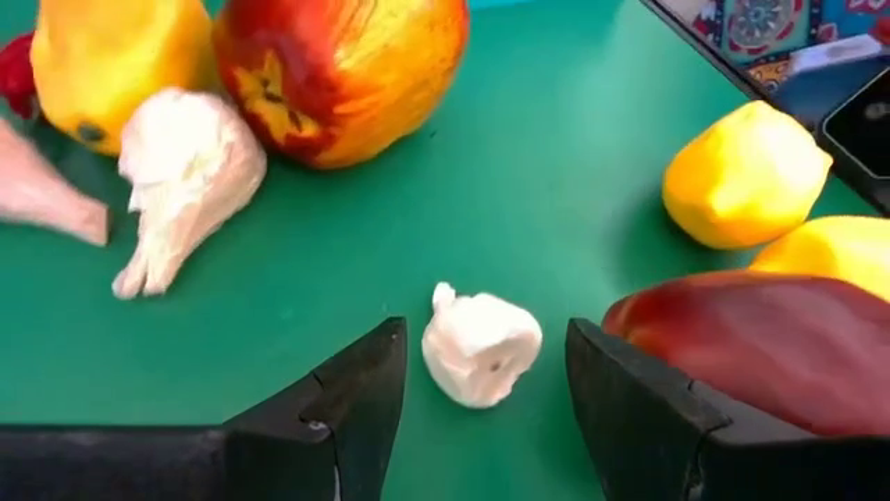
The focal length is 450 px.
[request] Which vertical line of a 3x3 composition grid lies farther from the dark red fruit at (765, 341): right or left?
[reply] left
[request] Would the test x > width / 2 evaluate to true for the dark red fruit at (765, 341)?
[reply] yes
